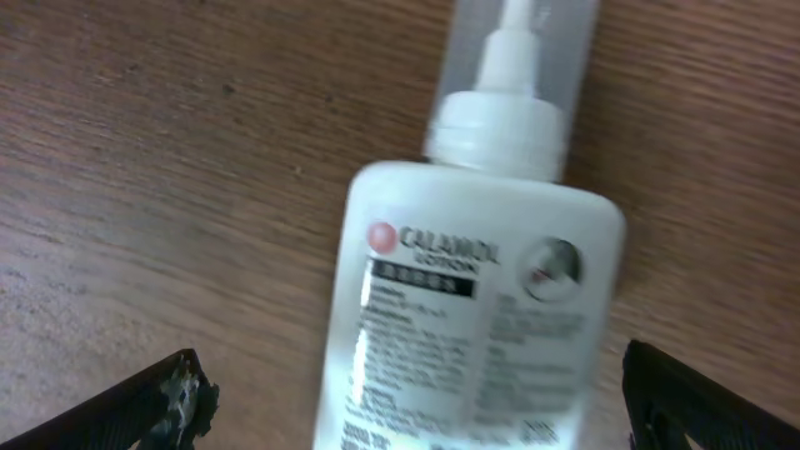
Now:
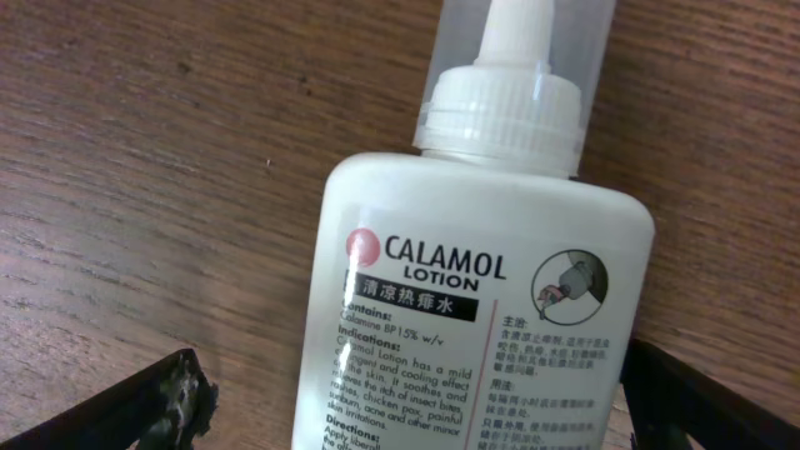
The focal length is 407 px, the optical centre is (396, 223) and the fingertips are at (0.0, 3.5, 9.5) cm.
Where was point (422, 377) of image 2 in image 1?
[430, 345]
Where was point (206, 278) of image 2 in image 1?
[242, 269]
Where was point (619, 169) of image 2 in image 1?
[602, 175]
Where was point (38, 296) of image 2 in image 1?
[97, 285]
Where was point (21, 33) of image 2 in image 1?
[91, 60]
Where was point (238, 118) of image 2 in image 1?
[272, 131]
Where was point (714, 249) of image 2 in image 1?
[684, 245]
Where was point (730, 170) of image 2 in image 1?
[696, 177]
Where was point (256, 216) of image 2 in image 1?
[287, 216]
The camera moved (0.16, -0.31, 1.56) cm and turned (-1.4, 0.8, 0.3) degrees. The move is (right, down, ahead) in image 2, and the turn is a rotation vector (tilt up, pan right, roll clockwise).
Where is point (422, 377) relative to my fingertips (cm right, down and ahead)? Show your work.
Same point in image 1: (430, 345)
Lens distortion: small
With the camera's turn undone = (430, 345) rotated by (1.4, -0.8, -0.3) degrees = (425, 334)
Shift in y = 334 − 377 = -43 px
Pixels from centre = 334 − 223 = 111 px
Depth = (focal length × move down − pixels from centre × move ahead) ÷ shift = (407 × (-0.31) − 111 × 1.56) ÷ (-43) = (-126.17 − 173.16) ÷ (-43) = -299.33 ÷ (-43) = 7.0 cm
Right of the camera = (x − centre x) × depth ÷ focal length = (422 − 396) × 7.0 ÷ 407 = 0.4 cm
Down from the camera = (y − centre y) × depth ÷ focal length = (377 − 223) × 7.0 ÷ 407 = 2.6 cm
From the fingertips = (right, down, depth) − fingertips = (0.4, 2.6, 7.0) − (0.0, 3.5, 9.5) = (0.4, -0.9, -2.5) cm
Between the fingers? no
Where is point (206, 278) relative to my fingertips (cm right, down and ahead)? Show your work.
Same point in image 1: (242, 269)
Lens distortion: small
With the camera's turn undone = (242, 269) rotated by (1.4, -0.8, -0.3) degrees = (236, 260)
Shift in x = 236 − 206 = 30 px
Pixels from centre = 236 − 396 = -160 px
Depth = (focal length × move right − pixels from centre × move ahead) ÷ shift = (407 × 0.16 − (-160) × 1.56) ÷ 30 = (65.12 − (-249.6)) ÷ 30 = 314.72 ÷ 30 = 10.5 cm
Right of the camera = (x − centre x) × depth ÷ focal length = (206 − 396) × 10.5 ÷ 407 = -4.9 cm
Down from the camera = (y − centre y) × depth ÷ focal length = (278 − 223) × 10.5 ÷ 407 = 1.4 cm
From the fingertips = (right, down, depth) − fingertips = (-4.9, 1.4, 10.5) − (0.0, 3.5, 9.5) = (-4.9, -2.1, 1.0) cm
Between the fingers? no
